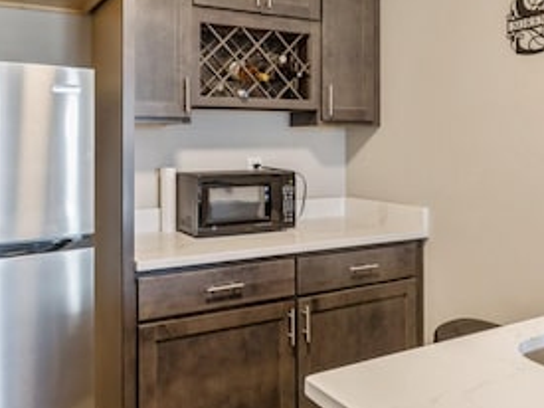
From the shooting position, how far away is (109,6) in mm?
2172

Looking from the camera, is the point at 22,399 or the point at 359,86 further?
the point at 359,86

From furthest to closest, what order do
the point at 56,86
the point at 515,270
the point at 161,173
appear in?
the point at 161,173 → the point at 515,270 → the point at 56,86

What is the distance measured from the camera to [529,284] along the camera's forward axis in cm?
219

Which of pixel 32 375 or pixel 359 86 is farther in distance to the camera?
pixel 359 86

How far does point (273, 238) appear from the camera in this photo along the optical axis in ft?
8.10

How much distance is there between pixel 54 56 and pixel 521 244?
202cm

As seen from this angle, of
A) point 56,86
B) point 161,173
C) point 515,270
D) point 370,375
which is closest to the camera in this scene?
point 370,375

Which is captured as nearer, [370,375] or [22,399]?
[370,375]

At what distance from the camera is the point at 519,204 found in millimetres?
2198

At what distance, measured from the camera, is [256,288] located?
7.52ft

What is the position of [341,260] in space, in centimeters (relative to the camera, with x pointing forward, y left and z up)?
(247, -30, -23)

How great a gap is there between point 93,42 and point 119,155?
2.20 feet

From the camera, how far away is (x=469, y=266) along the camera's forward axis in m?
2.44

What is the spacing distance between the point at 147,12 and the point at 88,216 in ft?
3.06

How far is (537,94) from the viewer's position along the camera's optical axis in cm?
208

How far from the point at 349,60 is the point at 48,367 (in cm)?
183

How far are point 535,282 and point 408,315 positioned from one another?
0.68 meters

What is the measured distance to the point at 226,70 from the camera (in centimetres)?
263

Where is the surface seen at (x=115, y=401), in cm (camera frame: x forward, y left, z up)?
(219, 54, -68)

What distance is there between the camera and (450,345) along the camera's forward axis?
118 centimetres

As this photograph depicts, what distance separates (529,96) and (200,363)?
1581 millimetres

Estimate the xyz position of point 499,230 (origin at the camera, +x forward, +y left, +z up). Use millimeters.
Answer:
(2295, -923, -103)
